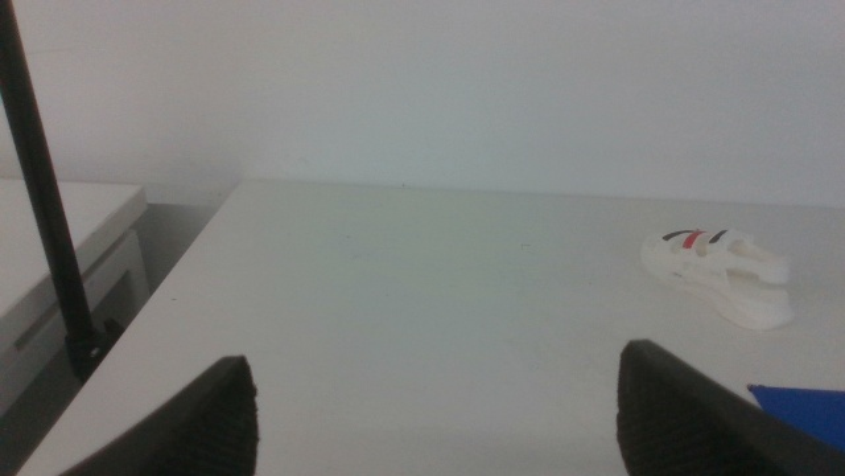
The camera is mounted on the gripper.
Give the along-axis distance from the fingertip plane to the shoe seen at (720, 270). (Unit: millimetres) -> about 323 millimetres
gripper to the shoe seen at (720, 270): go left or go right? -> right
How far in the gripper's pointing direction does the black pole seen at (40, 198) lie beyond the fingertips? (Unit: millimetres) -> about 309 millimetres
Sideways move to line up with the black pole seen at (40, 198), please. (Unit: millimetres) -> left 275 millimetres
